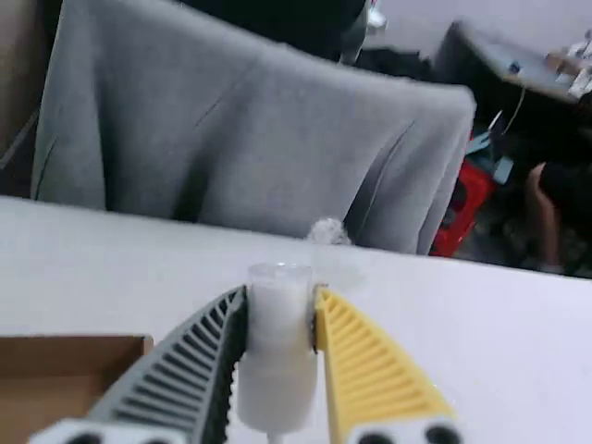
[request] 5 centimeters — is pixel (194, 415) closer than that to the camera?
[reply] no
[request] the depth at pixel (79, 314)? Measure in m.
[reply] approximately 0.380 meters
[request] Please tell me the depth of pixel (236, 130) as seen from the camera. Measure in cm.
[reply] approximately 43.7 centimeters
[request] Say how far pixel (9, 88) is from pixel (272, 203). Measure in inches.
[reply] approximately 39.8 inches
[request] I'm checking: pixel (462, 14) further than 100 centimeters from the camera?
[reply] yes
